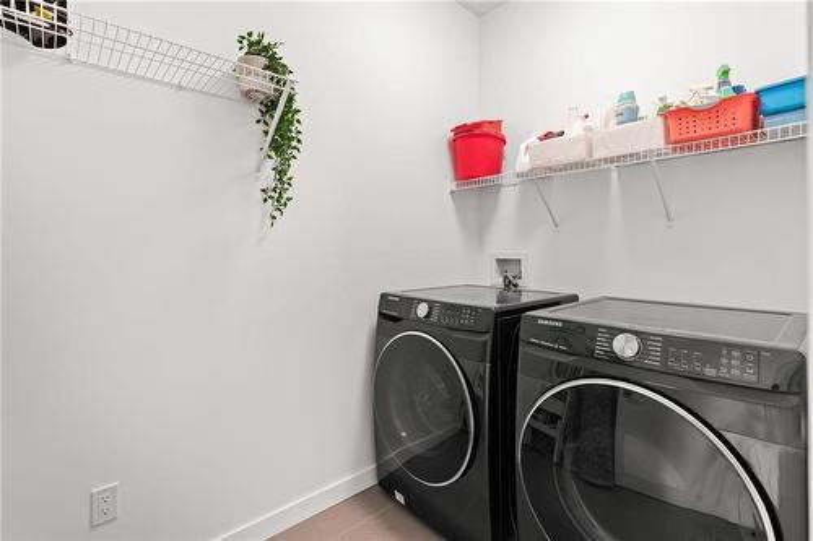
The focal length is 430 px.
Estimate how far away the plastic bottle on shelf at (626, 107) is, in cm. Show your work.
Edges: (627, 90), (627, 123)
Physical size ≈ 12.7 cm
Size in the image = 123 - 90 = 33 px
Distance from the camera = focal length × physical size / size in the image = 430 × 12.7 / 33 = 165.5 cm
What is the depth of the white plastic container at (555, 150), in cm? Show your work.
Edges: (527, 155), (591, 144)
Physical size ≈ 26.6 cm
Size in the image = √((591 - 527)² + (155 - 144)²) = 65 px
Distance from the camera = focal length × physical size / size in the image = 430 × 26.6 / 65 = 176.0 cm
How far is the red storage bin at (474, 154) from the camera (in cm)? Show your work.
Edges: (449, 145), (506, 145)
Physical size ≈ 28.3 cm
Size in the image = 506 - 449 = 57 px
Distance from the camera = focal length × physical size / size in the image = 430 × 28.3 / 57 = 213.5 cm
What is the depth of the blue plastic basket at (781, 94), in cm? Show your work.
Edges: (758, 101), (806, 91)
Physical size ≈ 14.8 cm
Size in the image = √((806 - 758)² + (101 - 91)²) = 49 px
Distance from the camera = focal length × physical size / size in the image = 430 × 14.8 / 49 = 129.9 cm
